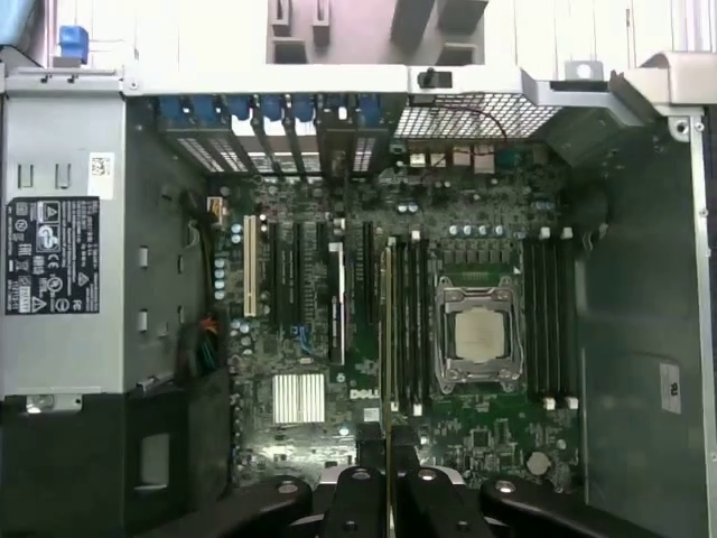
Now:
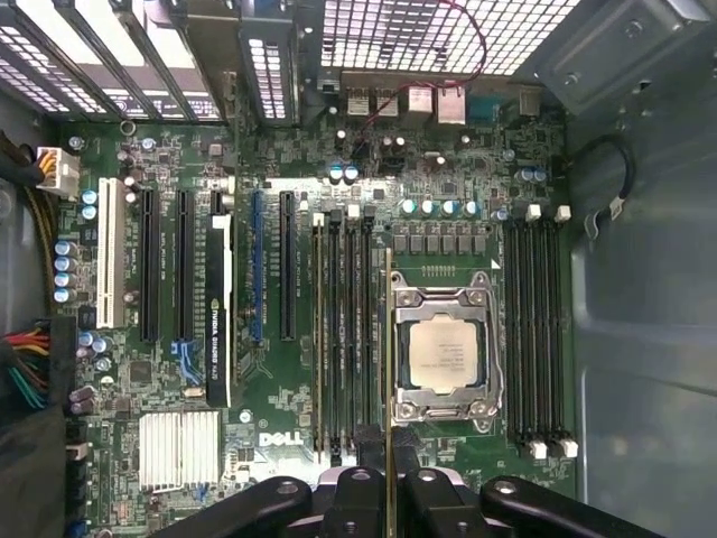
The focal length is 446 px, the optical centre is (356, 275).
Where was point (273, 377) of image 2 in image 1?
[359, 350]
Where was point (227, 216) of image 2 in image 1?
[340, 243]
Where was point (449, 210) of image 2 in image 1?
[483, 231]
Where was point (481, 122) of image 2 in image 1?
[505, 167]
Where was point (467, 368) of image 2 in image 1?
[497, 344]
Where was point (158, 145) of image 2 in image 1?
[279, 190]
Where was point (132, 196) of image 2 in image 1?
[265, 227]
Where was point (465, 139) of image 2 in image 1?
[494, 181]
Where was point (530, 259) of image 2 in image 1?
[543, 266]
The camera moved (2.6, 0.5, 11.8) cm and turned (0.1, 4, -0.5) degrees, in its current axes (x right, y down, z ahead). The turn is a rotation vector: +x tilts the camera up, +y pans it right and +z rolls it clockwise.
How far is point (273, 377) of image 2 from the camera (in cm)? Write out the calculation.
In image 1: (359, 350)
Lens distortion: small
Corrected for the turn = (359, 350) rotated by (-0.1, -4, 0.5) degrees = (327, 351)
Disparity in x = 327 - 273 = 54 px
Pixels from centre = 327 - 356 = -29 px
Depth = (focal length · move right - pixels from centre · move ahead) / disparity = (446 · 2.6 - (-29) · 11.8) / 54 = (1159.6 - (-342.2)) / 54 = 1501.8 / 54 = 27.8 cm
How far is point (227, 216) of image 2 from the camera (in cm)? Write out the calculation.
In image 1: (340, 243)
Lens distortion: small
Corrected for the turn = (340, 243) rotated by (-0.1, -4, 0.5) degrees = (309, 243)
Disparity in x = 309 - 227 = 82 px
Pixels from centre = 309 - 356 = -47 px
Depth = (focal length · move right - pixels from centre · move ahead) / disparity = (446 · 2.6 - (-47) · 11.8) / 82 = (1159.6 - (-554.6)) / 82 = 1714.2 / 82 = 20.9 cm
